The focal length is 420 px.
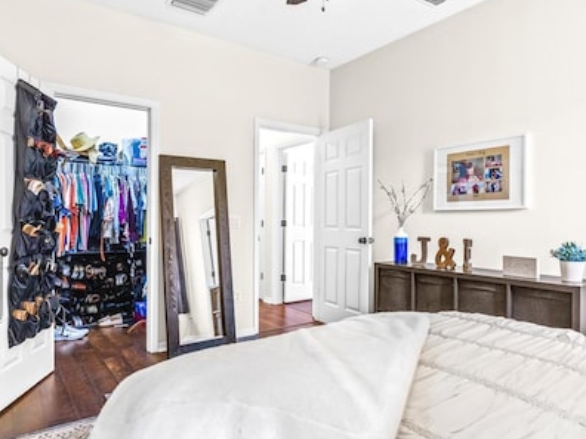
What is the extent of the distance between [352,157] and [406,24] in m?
1.21

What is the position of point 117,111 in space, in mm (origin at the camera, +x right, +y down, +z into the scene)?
(-2084, -1271, 4947)

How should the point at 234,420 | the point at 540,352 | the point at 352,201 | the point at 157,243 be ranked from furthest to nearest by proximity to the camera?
the point at 352,201 > the point at 157,243 > the point at 540,352 > the point at 234,420

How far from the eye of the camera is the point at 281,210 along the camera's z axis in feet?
18.9

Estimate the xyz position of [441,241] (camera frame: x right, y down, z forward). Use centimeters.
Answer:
(116, 18, 339)

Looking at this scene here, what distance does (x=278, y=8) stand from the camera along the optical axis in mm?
3371

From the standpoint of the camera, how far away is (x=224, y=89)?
13.1 feet

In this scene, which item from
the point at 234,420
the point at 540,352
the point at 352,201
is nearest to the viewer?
the point at 234,420

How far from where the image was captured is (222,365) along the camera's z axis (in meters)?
1.01

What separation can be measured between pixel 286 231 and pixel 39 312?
11.4 feet

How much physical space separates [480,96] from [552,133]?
25.2 inches

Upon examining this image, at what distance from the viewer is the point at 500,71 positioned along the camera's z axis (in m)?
3.29

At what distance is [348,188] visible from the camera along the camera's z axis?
4.24m

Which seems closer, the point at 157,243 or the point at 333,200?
the point at 157,243

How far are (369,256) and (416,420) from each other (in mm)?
3104

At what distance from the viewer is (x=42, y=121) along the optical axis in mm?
2772

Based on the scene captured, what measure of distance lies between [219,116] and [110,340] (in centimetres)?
232

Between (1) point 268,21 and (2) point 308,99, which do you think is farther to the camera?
(2) point 308,99

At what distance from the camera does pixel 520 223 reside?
314cm

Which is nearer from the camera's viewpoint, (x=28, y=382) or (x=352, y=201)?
(x=28, y=382)

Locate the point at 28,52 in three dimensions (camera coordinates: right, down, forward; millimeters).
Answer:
(-1917, -1206, 3009)

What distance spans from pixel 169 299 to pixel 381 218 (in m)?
2.13

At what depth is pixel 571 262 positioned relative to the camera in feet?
8.69
